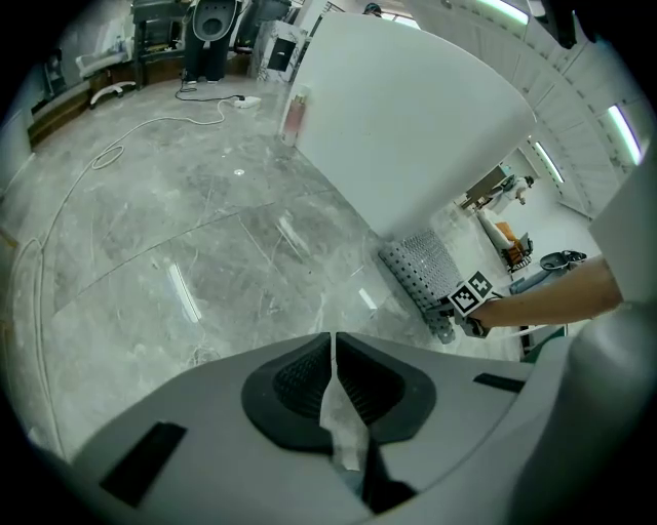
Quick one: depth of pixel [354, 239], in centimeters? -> 47.7 centimeters
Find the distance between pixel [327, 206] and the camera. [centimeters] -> 49.2 centimeters
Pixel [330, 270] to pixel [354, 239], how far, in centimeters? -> 14.6 centimeters
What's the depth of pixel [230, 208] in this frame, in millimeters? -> 343 millimeters
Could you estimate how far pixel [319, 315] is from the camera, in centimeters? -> 33.1 centimeters
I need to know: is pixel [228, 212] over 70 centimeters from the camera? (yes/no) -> no
